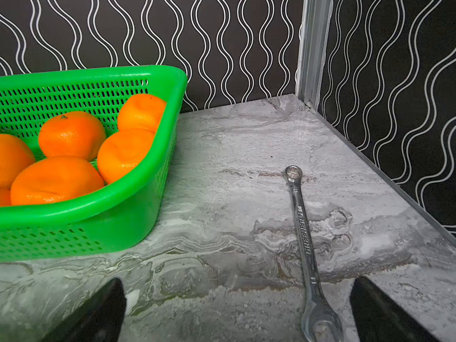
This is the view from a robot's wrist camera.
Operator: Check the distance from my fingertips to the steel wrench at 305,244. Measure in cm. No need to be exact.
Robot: 15
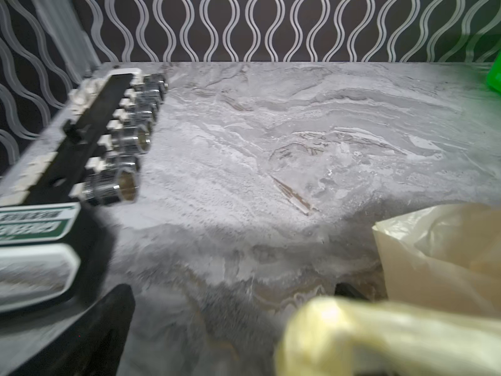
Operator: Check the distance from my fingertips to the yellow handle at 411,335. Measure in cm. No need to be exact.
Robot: 6
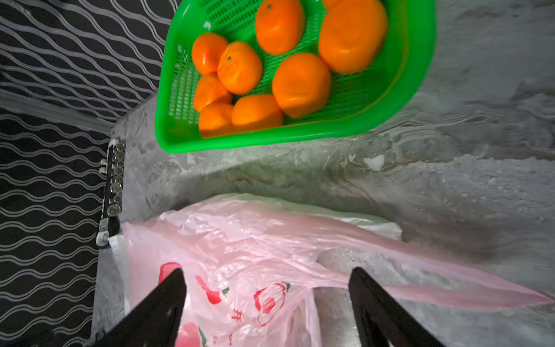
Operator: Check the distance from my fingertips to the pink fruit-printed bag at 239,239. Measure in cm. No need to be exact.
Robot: 13
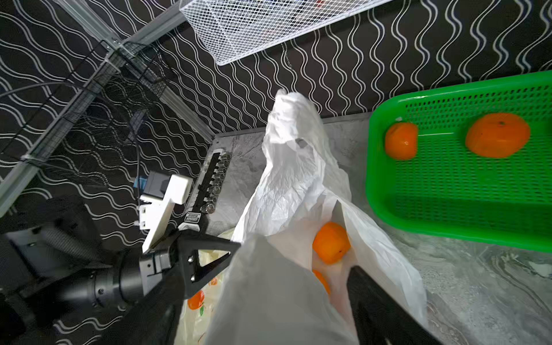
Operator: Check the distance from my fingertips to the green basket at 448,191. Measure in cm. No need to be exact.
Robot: 44
